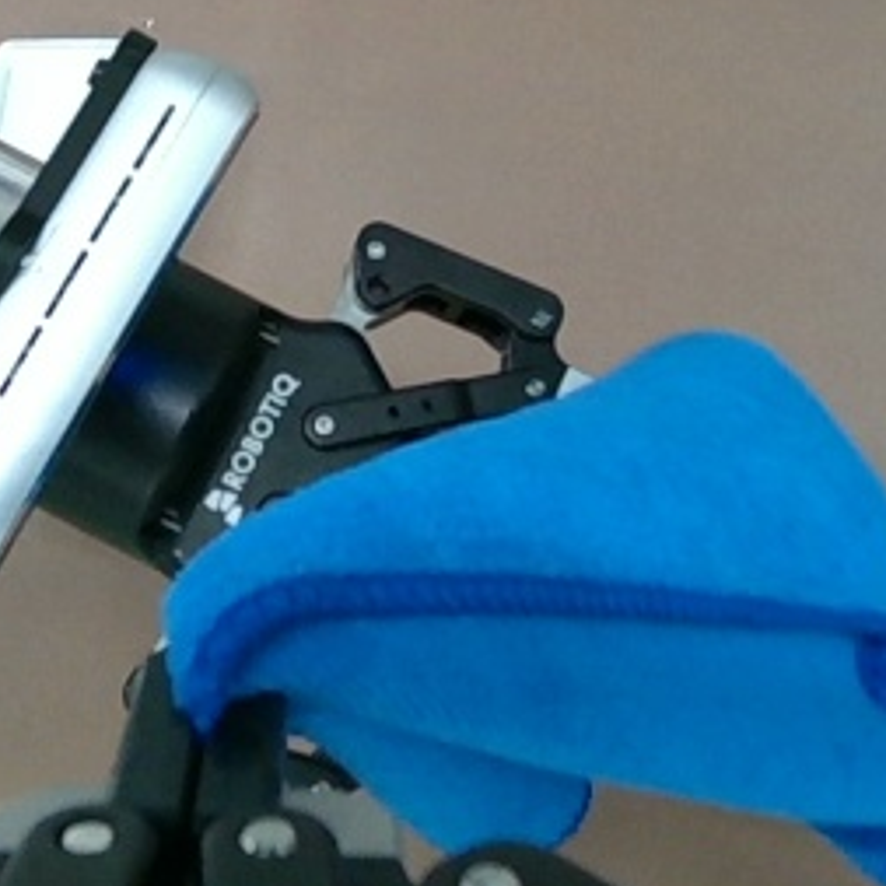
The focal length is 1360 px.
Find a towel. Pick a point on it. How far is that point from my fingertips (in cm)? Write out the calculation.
Where the fingertips would meet: pixel (220, 737), depth ≈ 16.4 cm
Towel: pixel (646, 586), depth ≈ 14.9 cm
Ahead = object depth - fingertip depth = 14.9 - 16.4 = -1.5 cm
Right of the fingertips ≈ 4.8 cm
Down from the fingertips ≈ -2.2 cm
Distance = sqrt(ahead^2 + right^2 + down^2) = sqrt((-1.5)^2 + 4.8^2 + (-2.2)^2) = 5.5 cm
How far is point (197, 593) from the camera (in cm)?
14.5
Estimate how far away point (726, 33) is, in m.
0.593
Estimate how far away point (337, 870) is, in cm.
11.4
